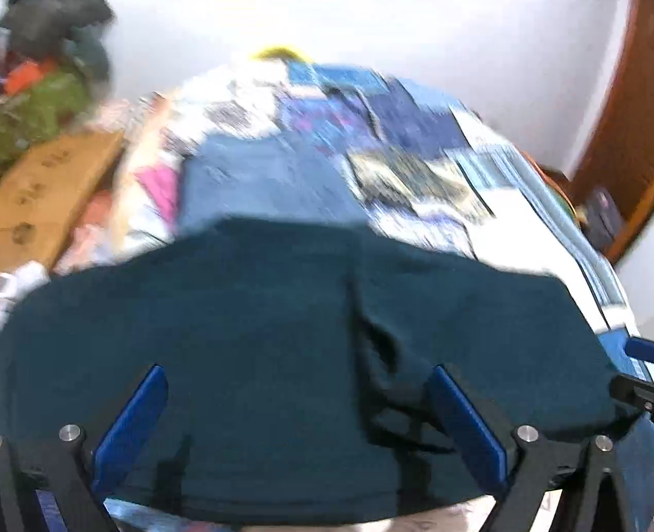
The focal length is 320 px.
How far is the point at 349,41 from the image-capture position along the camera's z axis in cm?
119.2

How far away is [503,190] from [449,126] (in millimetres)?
218

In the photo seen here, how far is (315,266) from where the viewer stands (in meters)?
0.233

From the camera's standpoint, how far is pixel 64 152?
0.505m

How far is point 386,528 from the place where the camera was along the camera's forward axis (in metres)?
0.107

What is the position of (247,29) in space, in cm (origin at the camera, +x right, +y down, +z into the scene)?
(-32.4, -105.8, 108.5)

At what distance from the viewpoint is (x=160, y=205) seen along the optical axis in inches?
15.17

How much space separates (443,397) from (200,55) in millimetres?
1580

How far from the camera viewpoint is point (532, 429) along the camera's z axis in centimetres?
6.4

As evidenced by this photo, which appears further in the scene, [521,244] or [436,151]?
[436,151]

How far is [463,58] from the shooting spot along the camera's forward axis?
1260 millimetres

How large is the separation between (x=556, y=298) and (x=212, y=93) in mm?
706

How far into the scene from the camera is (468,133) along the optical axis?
0.590 meters

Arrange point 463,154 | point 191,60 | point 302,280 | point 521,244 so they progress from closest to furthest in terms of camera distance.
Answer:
1. point 302,280
2. point 521,244
3. point 463,154
4. point 191,60

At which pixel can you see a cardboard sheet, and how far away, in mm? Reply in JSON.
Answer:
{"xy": [35, 218], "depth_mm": 367}

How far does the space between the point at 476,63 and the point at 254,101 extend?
1.365m

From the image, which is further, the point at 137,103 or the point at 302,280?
the point at 137,103

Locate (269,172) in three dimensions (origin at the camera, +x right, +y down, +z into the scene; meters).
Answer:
(-0.075, -0.124, 0.404)
